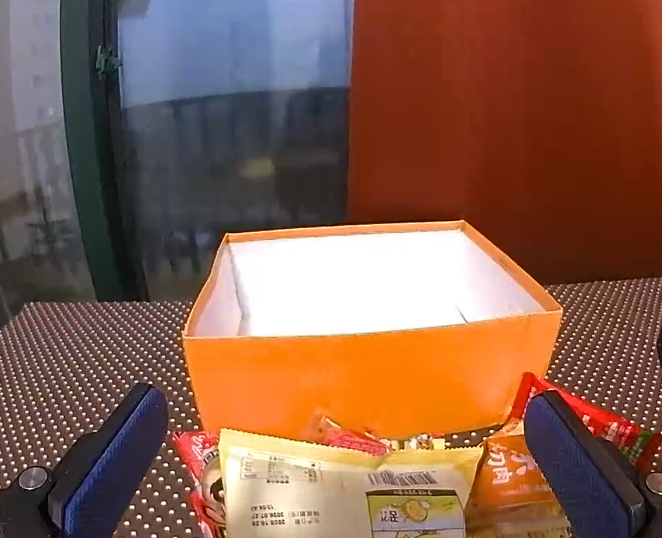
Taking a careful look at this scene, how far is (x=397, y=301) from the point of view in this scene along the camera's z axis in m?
0.49

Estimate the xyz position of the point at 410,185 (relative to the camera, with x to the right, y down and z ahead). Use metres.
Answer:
(0.093, -0.098, 0.499)

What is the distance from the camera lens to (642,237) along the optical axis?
52.4cm

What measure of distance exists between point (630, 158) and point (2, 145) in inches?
41.45

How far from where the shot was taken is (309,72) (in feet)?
1.94

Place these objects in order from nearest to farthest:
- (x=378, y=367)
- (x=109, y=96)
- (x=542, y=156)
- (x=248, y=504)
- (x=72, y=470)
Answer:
1. (x=72, y=470)
2. (x=248, y=504)
3. (x=378, y=367)
4. (x=542, y=156)
5. (x=109, y=96)

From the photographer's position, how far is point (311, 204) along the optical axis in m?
0.68

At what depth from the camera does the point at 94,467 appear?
69mm

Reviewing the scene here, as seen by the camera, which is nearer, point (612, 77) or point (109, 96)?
point (612, 77)

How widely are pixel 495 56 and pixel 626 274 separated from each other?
0.39 metres

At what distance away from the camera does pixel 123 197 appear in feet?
2.14

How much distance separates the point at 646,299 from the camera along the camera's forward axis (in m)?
0.50

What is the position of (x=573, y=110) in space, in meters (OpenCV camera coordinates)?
(0.301, -0.196, 0.451)

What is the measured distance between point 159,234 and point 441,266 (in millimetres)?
479

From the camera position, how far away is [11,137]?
618 millimetres

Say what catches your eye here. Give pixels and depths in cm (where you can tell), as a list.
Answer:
- red curtain [551, 44]: 41.5 cm
- dark window [230, 58]
- orange box [373, 379]: 28.2 cm

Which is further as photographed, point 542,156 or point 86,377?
point 542,156

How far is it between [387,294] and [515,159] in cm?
22.9
